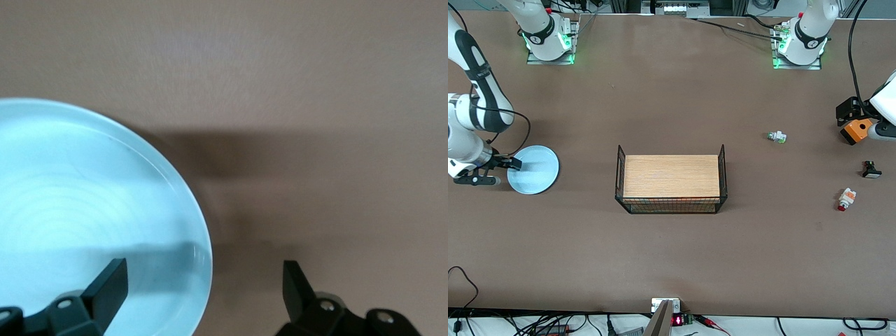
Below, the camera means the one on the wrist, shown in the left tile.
Query: I need to know: is the plate at (84, 210) over 2.8 inches from the camera? (yes/no)
Result: yes
Query: I need to know: is pixel (72, 196) over 3 inches from the camera? (yes/no)
Result: yes
Query: I need to know: is pixel (5, 253) over 5 inches from the camera? (yes/no)
Result: yes
Query: I need to know: is pixel (349, 102) over 3 inches from the camera? (yes/no)
Result: yes
Query: I need to know: is pixel (266, 197) over 10 inches from the camera? (yes/no)
Result: no
Query: I need to know: is pixel (359, 79) over 11 inches from the camera? (yes/no)
Result: no
Query: please estimate depth for pixel (363, 52)
In inches, please. Just the number.
Result: 6.1
